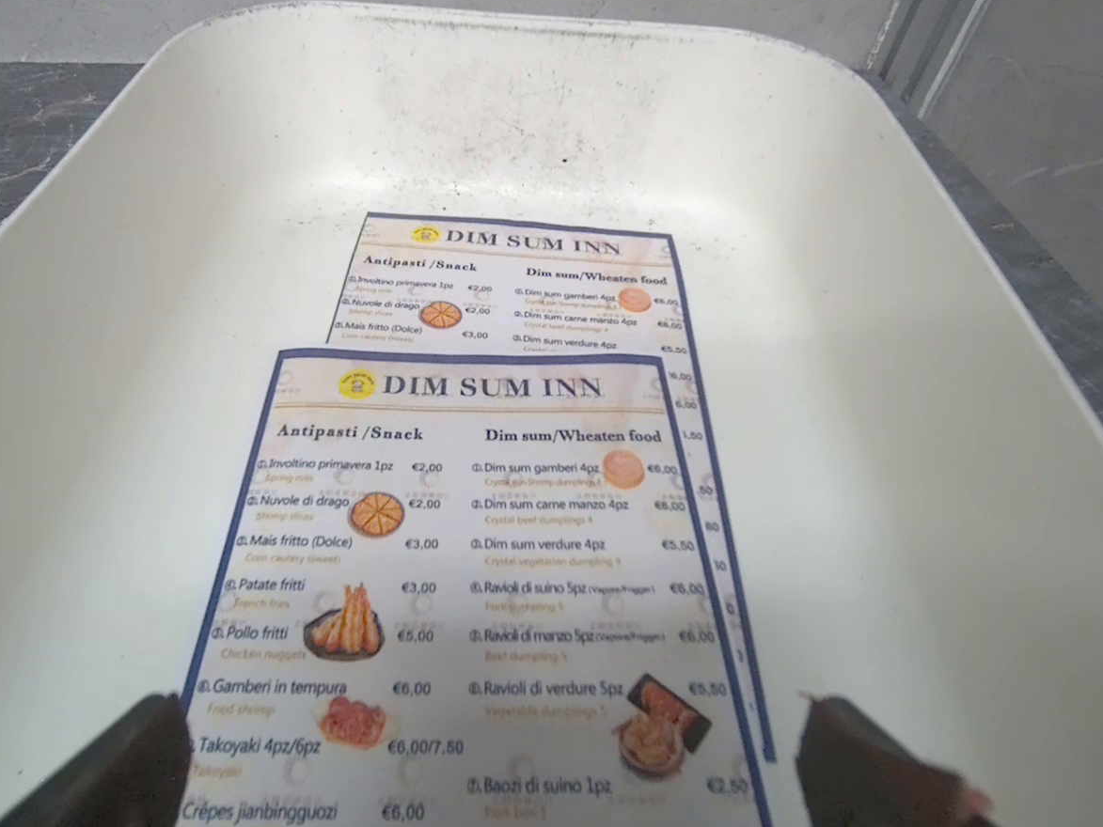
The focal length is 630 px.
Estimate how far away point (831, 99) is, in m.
0.23
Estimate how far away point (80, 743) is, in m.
0.15
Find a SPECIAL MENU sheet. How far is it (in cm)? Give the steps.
Location: (464, 696)
Endpoints: (200, 636), (728, 636)
Size in the image = 728 - 200 = 528 px
Actual size ≈ 14.0 cm
Depth = focal length × actual size / size in the image = 630 × 14.0 / 528 = 16.7 cm
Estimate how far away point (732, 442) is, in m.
0.21
